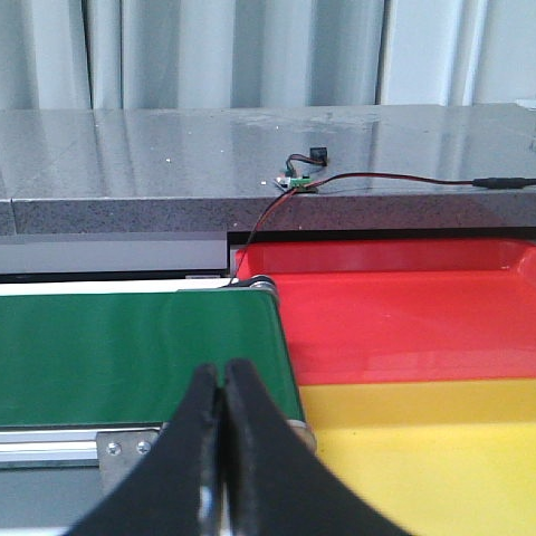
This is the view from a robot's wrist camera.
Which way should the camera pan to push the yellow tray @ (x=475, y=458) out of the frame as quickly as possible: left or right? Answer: Left
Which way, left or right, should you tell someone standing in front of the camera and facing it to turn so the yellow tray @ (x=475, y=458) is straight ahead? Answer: Left
